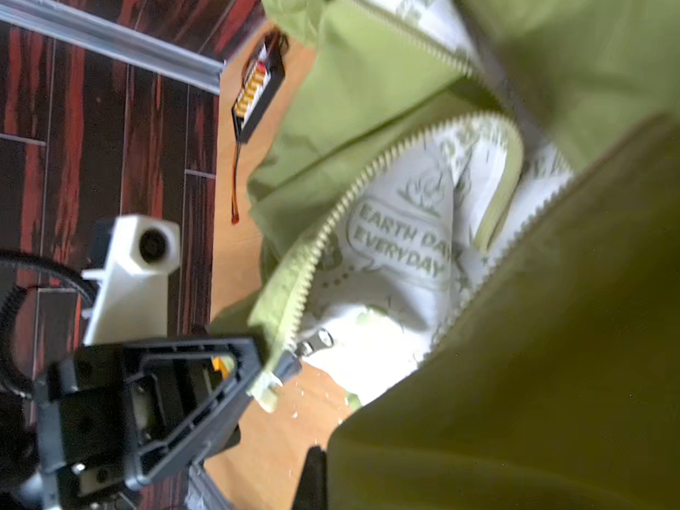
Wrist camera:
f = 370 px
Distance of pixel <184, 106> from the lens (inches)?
about 29.4 inches
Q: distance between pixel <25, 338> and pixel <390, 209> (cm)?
about 66.5 centimetres
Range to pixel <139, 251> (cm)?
about 21.4 centimetres
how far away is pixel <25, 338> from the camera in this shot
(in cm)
about 57.6 centimetres
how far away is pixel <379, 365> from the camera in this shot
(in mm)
about 239 millimetres
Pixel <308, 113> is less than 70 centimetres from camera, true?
yes
